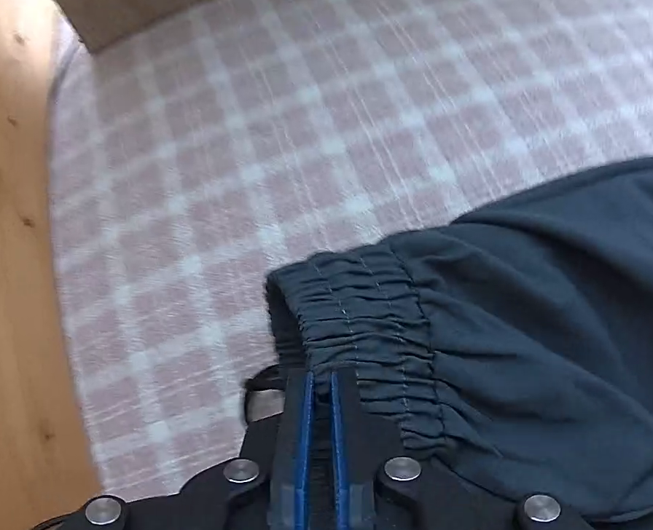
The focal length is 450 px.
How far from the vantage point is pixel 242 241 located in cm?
26.2

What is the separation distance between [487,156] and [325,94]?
0.371ft

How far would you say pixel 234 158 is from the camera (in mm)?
278

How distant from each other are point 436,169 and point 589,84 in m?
0.145

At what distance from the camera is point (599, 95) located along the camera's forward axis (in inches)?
10.33

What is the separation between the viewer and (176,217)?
0.892ft

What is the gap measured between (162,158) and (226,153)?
47mm

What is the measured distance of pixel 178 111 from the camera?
0.295 meters

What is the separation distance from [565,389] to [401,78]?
220 millimetres

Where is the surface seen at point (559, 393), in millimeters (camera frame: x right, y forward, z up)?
(92, 156, -51)

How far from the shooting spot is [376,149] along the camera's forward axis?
0.268m

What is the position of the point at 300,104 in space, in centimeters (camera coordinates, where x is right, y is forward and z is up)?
(-1.7, 28.4, 10.6)

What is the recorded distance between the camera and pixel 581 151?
0.252 metres

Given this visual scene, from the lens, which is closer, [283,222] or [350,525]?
[350,525]

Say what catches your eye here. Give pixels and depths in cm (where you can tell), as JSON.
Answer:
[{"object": "gathered elastic waistband", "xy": [367, 322]}, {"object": "pink checked tablecloth", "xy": [300, 90], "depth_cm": 28.7}]

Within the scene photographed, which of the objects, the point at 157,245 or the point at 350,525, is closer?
the point at 350,525

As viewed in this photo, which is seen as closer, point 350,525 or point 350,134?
point 350,525

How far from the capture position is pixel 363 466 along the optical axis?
82 millimetres
